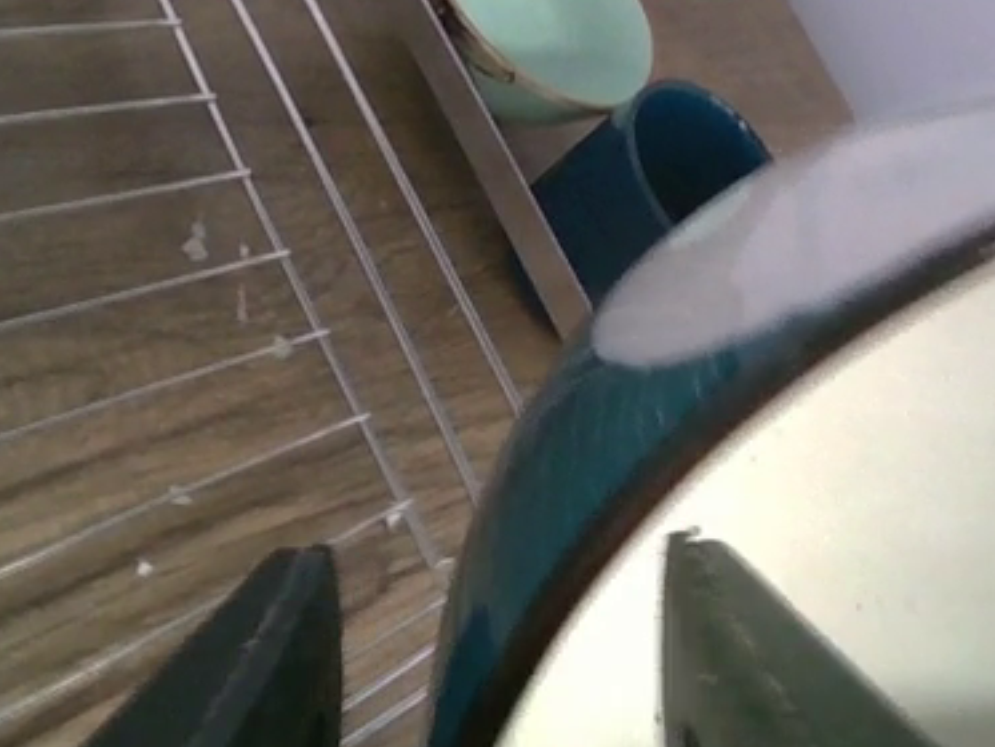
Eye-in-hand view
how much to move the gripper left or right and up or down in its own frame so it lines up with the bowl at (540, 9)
The alignment correction needed for the bowl at (540, 9) in the gripper's frame is 2.0 cm right and 4.0 cm down.
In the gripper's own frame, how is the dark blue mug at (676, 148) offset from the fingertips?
Move the gripper 7.3 cm right, 7.8 cm down and 32.4 cm forward.
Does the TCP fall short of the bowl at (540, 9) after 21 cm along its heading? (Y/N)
Y
